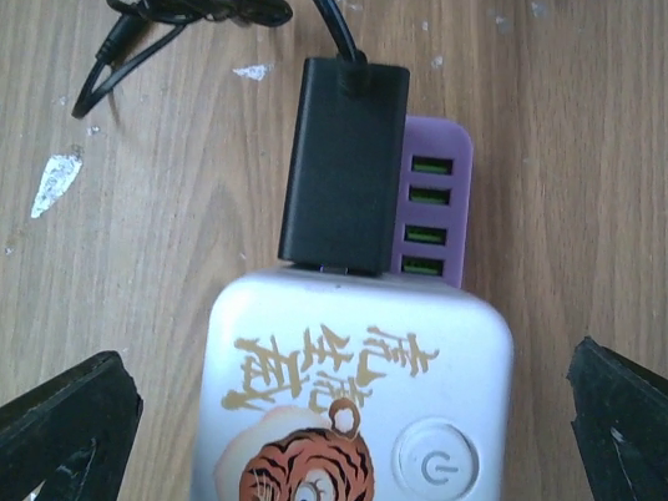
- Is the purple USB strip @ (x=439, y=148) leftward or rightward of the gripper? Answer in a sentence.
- With the gripper as reference, the purple USB strip @ (x=439, y=148) sits to the right.
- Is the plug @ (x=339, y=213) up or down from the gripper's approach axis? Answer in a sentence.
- To aim directly at the plug @ (x=339, y=213), the end effector must shift, in its own frame, up.
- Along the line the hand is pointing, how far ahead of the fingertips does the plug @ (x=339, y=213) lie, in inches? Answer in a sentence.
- The gripper's remaining advance to be level with the plug @ (x=339, y=213) is 1.0 in.
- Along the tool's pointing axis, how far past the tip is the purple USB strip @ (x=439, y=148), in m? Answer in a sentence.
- Projected onto the approach axis, the distance from the fingertips to the purple USB strip @ (x=439, y=148) comes to 0.073 m.
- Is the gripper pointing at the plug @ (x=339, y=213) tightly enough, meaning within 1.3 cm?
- no
